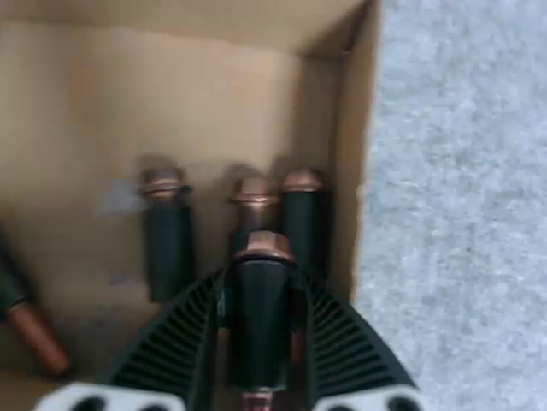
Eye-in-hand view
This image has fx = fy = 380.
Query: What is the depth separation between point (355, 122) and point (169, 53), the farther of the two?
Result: 24 mm
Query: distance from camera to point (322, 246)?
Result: 155 mm
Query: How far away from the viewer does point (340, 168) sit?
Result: 155 mm
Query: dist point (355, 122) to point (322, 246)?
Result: 50 mm
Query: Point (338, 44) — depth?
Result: 162 mm
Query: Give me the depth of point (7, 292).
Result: 146 mm
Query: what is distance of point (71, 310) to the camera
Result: 153 mm
